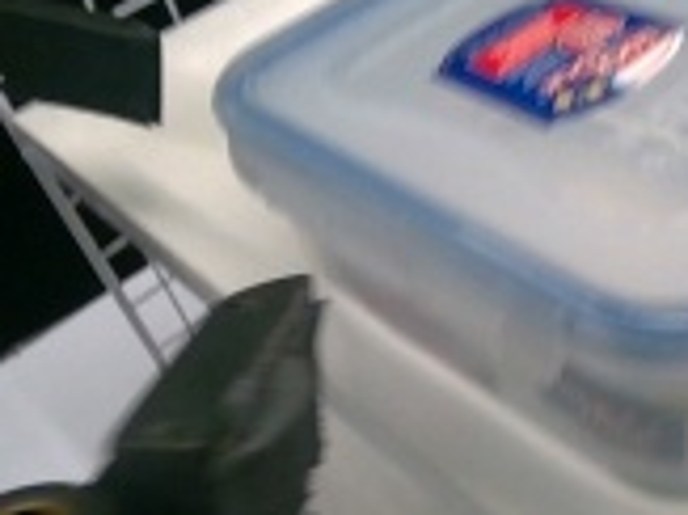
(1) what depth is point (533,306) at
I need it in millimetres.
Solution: 127 mm
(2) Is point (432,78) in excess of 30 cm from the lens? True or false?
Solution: False
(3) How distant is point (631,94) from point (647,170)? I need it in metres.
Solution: 0.021 m
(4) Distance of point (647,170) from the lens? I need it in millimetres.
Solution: 139 mm
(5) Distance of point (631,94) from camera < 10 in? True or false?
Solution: True
